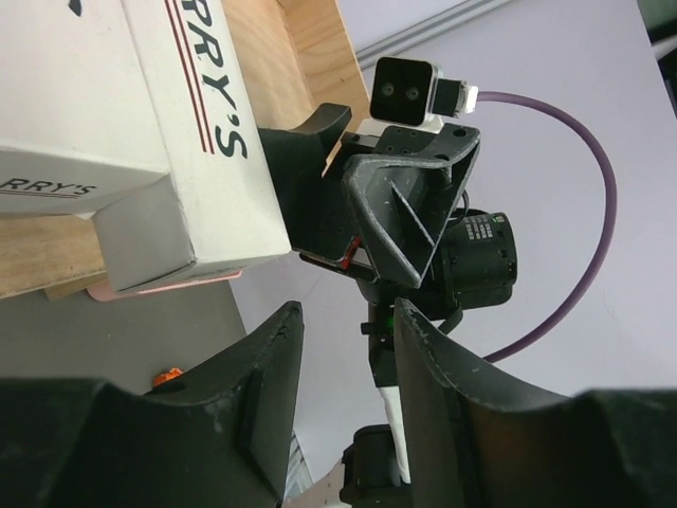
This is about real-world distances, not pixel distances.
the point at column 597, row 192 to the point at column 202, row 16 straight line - 32.3 inches
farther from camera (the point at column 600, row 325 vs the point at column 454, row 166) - The point at column 600, row 325
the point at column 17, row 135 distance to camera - 2.9 inches
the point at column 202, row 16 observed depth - 5.7 inches
